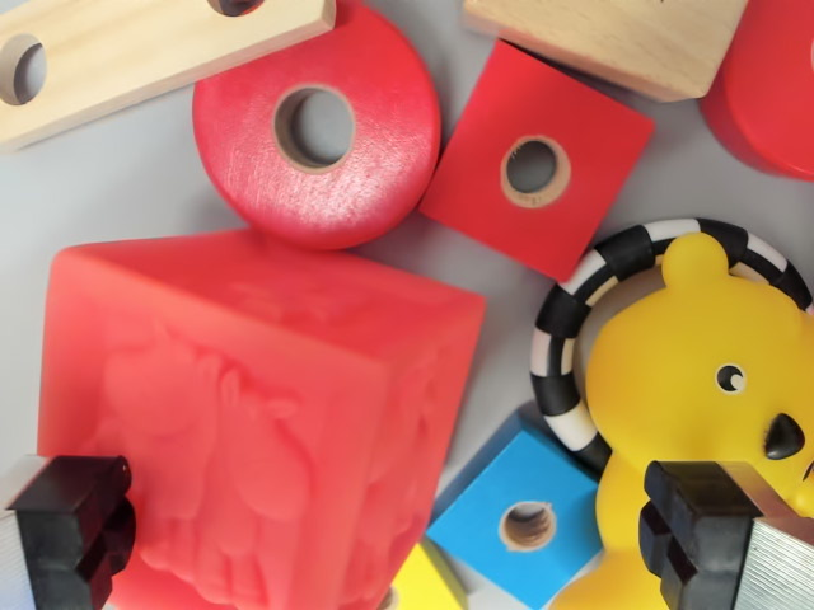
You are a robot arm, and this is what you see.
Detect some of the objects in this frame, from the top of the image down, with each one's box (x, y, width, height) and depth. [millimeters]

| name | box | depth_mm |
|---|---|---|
| plain wooden block | [464, 0, 284, 102] | 111 |
| plain wooden block | [0, 0, 336, 151] | 119 |
| red wooden disc | [701, 0, 113, 180] | 119 |
| red wooden disc | [193, 1, 247, 248] | 120 |
| red wooden square block | [421, 42, 233, 239] | 126 |
| black and white ring | [530, 219, 284, 254] | 133 |
| red wooden square block | [39, 231, 444, 379] | 89 |
| yellow bear toy | [552, 233, 262, 377] | 112 |
| blue wooden square block | [429, 422, 173, 187] | 155 |
| yellow wooden block | [382, 540, 86, 70] | 158 |

